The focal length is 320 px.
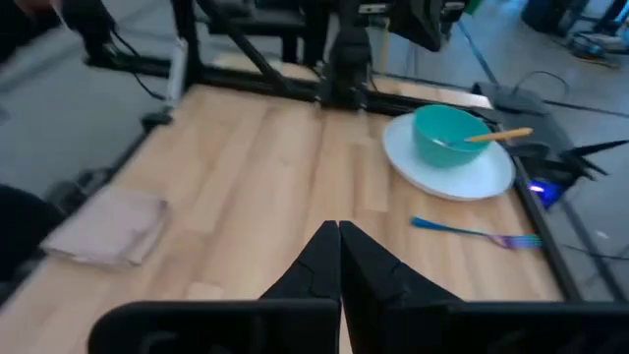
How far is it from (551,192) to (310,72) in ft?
3.004

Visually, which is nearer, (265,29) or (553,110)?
(265,29)

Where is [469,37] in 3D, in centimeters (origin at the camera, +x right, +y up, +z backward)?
(191.4, 172.5, -385.5)

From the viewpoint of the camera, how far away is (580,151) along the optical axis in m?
0.983

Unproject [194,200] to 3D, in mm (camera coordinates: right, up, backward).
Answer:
(-192, -34, -518)

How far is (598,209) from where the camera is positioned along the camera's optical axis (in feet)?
6.079

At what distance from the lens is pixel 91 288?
1.298ft

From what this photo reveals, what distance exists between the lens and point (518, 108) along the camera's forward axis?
1.205 m

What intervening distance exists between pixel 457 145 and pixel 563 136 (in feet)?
2.395

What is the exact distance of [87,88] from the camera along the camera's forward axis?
7.291ft

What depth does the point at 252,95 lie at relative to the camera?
76.3 centimetres

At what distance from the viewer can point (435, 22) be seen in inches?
16.50

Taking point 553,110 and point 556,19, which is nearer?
point 553,110

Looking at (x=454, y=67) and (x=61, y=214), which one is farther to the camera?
(x=454, y=67)

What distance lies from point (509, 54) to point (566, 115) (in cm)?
128.9

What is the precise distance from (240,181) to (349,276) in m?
0.494

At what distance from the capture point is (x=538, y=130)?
1.111 meters
